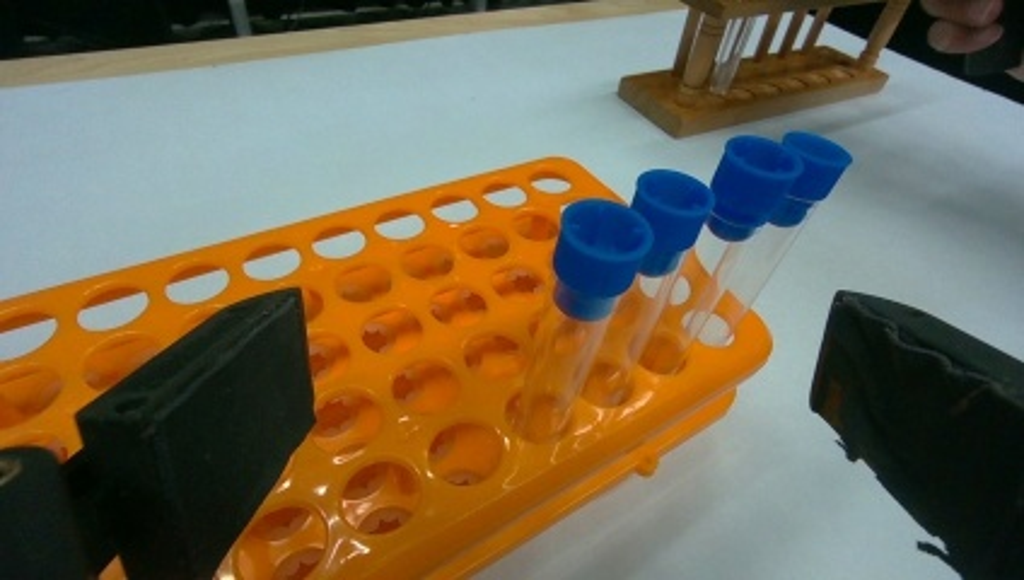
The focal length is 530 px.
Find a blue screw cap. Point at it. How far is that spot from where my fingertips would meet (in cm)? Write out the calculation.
Where the fingertips would meet: pixel (556, 325), depth ≈ 11.4 cm
Blue screw cap: pixel (759, 170), depth ≈ 11.5 cm
Ahead = object depth - fingertip depth = 11.5 - 11.4 = 0.1 cm
Right of the fingertips ≈ 4.5 cm
Down from the fingertips ≈ -3.4 cm
Distance = sqrt(ahead^2 + right^2 + down^2) = sqrt(0.1^2 + 4.5^2 + (-3.4)^2) = 5.6 cm
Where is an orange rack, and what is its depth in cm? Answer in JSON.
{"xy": [414, 491], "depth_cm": 12.5}
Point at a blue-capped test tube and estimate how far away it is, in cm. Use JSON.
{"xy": [607, 238], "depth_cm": 9.6}
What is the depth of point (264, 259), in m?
0.190
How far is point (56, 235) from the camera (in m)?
0.239
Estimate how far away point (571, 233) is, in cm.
8.9
